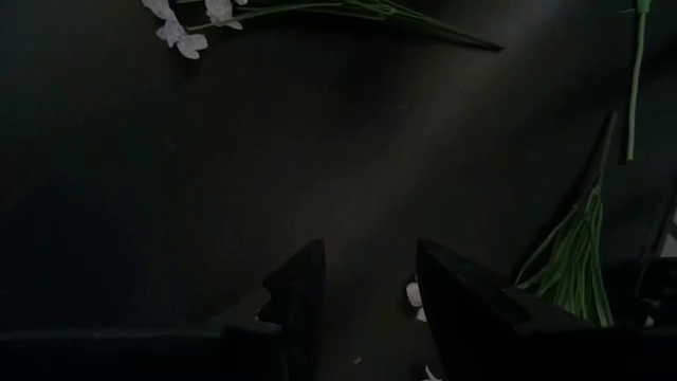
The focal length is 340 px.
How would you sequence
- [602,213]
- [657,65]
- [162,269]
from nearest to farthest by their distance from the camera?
[162,269] → [602,213] → [657,65]

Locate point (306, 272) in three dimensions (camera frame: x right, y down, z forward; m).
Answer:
(-0.008, 0.018, 0.078)

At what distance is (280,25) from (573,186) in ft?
0.967

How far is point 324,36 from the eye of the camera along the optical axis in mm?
280

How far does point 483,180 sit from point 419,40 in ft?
0.450

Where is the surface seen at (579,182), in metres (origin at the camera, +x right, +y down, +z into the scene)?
(0.222, -0.010, 0.316)

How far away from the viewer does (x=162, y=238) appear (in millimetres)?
208

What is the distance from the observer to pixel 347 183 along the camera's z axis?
252mm

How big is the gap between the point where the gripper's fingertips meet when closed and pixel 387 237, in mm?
143

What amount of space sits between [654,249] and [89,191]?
0.467 meters

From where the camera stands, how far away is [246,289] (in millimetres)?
214

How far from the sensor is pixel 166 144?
0.224 metres

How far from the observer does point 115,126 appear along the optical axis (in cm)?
21.8

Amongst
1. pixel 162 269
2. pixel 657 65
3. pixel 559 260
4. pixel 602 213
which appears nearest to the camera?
pixel 162 269

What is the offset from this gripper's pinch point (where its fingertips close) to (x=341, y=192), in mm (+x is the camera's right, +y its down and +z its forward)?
(-10, -20, 140)

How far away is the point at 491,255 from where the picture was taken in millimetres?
271

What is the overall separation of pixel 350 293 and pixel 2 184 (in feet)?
0.708

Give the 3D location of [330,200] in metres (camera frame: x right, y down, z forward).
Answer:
(-0.007, 0.005, 0.245)

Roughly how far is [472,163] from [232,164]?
0.193 metres

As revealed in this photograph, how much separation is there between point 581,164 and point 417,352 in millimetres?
240

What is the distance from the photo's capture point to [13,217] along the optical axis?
190 millimetres

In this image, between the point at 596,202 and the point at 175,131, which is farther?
the point at 596,202

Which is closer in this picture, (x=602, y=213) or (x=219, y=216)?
(x=219, y=216)

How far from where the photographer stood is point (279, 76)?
0.259m

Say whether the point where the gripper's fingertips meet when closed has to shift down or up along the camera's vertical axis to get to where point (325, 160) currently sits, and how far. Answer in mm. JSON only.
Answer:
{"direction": "up", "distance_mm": 43}

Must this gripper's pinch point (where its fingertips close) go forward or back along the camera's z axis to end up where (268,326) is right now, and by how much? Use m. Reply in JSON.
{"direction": "back", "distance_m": 0.054}

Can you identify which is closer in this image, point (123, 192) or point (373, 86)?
point (123, 192)
